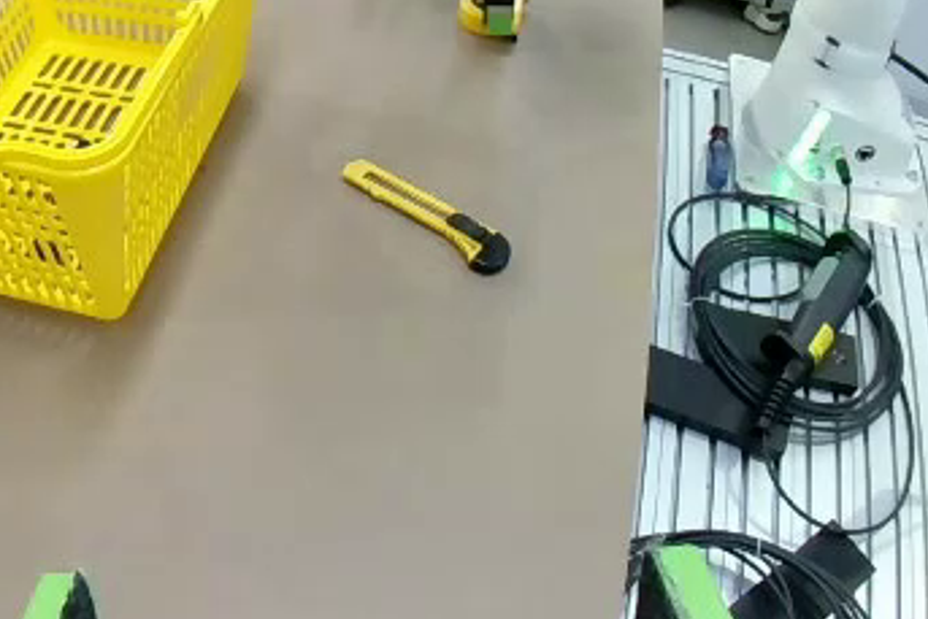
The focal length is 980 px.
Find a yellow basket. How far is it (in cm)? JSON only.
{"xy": [9, 90], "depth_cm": 78.2}
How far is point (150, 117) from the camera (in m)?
0.52
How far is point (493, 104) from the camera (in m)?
0.81
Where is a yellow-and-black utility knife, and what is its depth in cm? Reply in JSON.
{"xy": [480, 244], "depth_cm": 69.3}
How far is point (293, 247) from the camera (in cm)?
70.0
